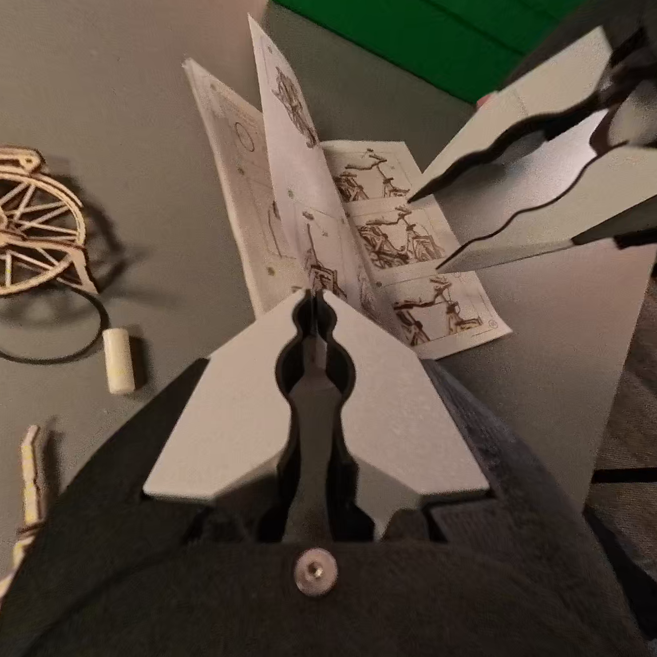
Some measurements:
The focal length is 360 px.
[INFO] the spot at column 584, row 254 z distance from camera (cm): 29.8
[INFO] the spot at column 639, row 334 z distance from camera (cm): 142.4
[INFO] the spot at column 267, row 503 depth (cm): 7.1
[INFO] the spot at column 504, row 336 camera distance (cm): 23.4
